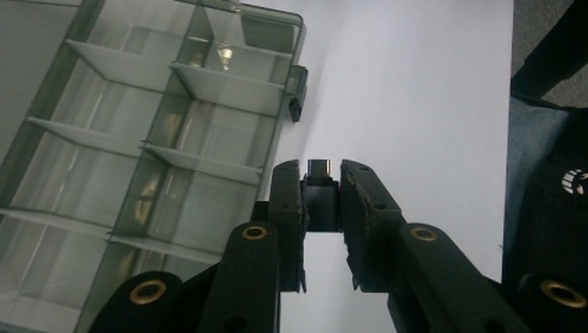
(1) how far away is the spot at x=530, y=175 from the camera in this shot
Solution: approx. 272 millimeters
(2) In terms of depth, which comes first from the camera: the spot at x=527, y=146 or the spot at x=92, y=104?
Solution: the spot at x=92, y=104
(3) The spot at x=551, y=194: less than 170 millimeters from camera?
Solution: no
